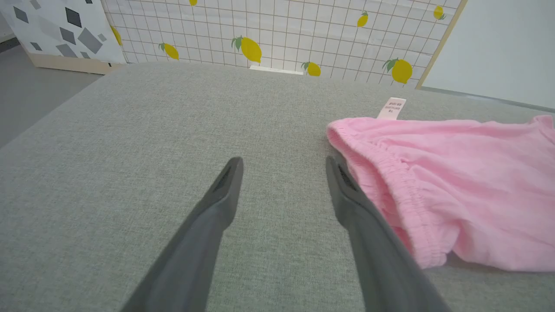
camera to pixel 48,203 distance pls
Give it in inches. The depth is 6.8 in.
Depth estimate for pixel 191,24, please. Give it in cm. Depth: 79.3 cm.
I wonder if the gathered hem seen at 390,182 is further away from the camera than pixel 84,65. no
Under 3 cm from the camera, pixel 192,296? no
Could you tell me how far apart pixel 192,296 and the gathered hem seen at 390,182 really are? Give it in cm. Looks like 14.9 cm.
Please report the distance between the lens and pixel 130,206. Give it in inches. 6.8 in, roughly.
